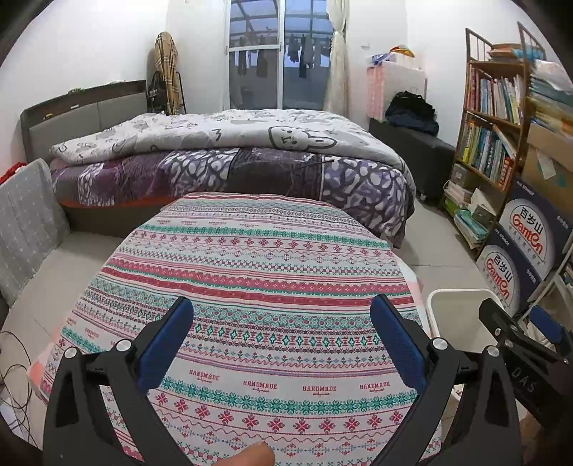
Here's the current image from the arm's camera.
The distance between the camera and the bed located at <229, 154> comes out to 649 mm.
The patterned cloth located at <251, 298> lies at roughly 331 mm from the camera.
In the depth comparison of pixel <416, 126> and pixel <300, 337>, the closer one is pixel <300, 337>.
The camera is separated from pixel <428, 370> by 54 mm.
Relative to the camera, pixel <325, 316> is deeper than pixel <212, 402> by 108 mm.
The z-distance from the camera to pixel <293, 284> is 356 mm.
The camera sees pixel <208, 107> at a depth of 2352 mm.
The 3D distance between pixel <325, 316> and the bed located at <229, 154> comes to 558 mm.
